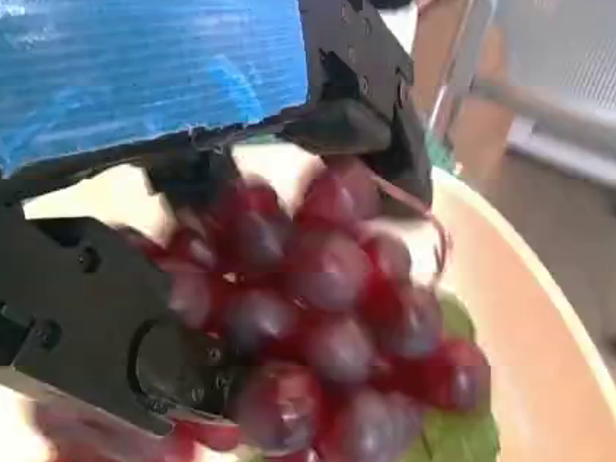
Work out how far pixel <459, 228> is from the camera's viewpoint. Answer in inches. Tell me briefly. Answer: 10.8 in from the camera.
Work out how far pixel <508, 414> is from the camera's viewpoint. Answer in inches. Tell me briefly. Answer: 9.5 in from the camera.
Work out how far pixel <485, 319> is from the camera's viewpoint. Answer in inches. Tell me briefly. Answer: 10.3 in from the camera.
